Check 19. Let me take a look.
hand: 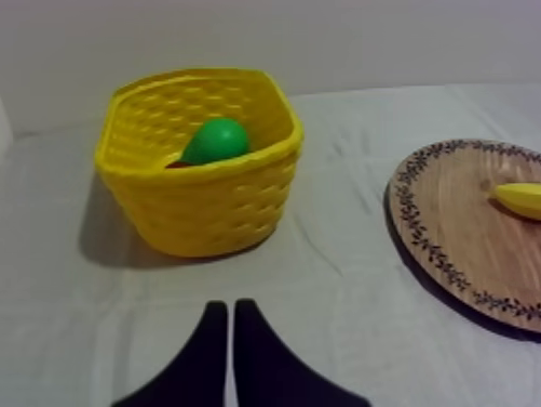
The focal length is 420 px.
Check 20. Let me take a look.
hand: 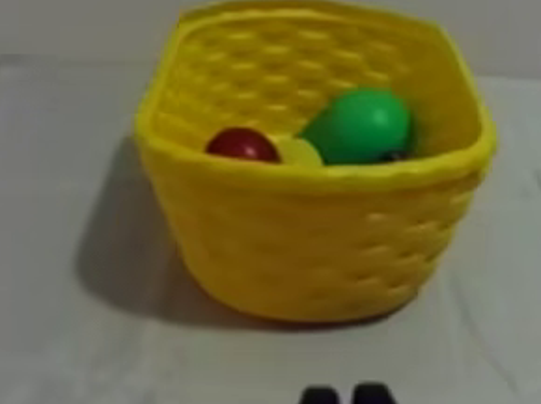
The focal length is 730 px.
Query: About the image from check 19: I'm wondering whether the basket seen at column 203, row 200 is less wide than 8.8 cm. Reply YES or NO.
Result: NO.
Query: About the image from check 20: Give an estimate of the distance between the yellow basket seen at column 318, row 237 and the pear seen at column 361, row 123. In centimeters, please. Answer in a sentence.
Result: The Euclidean distance from the yellow basket seen at column 318, row 237 to the pear seen at column 361, row 123 measures 14.7 cm.
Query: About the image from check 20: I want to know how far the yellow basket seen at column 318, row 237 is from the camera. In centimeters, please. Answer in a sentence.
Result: The yellow basket seen at column 318, row 237 appears at a camera distance of 33.2 cm.
